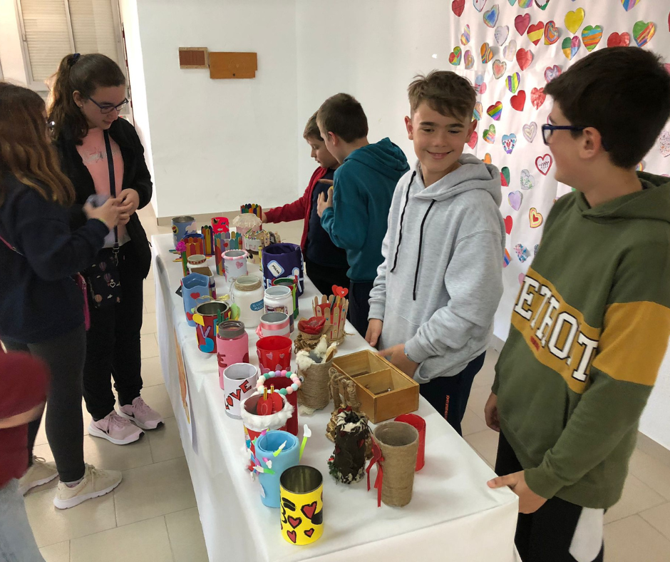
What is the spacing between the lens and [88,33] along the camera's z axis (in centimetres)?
705

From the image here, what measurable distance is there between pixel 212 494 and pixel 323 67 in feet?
14.9

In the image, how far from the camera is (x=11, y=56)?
6762mm

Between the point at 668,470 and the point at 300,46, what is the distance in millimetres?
4951

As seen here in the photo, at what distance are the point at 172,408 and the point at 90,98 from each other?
1.43 meters

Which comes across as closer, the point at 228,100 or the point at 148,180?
the point at 148,180

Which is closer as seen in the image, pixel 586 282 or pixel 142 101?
pixel 586 282

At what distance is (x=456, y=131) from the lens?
1329 mm

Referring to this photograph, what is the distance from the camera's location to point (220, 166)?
18.5 ft

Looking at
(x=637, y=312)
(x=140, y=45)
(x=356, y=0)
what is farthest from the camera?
(x=140, y=45)

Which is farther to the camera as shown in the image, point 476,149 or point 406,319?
point 476,149

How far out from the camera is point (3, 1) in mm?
6539

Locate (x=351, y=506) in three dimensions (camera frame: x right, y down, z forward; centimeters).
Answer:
(3, 40, 92)

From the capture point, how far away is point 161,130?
5.28m

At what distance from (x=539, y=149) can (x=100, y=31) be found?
677 centimetres

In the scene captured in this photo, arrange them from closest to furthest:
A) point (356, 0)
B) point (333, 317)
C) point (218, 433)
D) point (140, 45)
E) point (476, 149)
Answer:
point (218, 433)
point (333, 317)
point (476, 149)
point (356, 0)
point (140, 45)

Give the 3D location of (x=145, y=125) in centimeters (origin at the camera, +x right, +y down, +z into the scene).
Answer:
(-205, -168, 556)

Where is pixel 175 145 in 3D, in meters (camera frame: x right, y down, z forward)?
(-1.66, -1.41, 5.38)

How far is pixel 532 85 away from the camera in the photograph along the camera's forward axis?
102 inches

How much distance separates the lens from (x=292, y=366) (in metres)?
1.35

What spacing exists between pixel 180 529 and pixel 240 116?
4.60 metres

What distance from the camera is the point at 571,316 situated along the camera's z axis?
1.01 metres

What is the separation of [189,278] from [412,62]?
104 inches
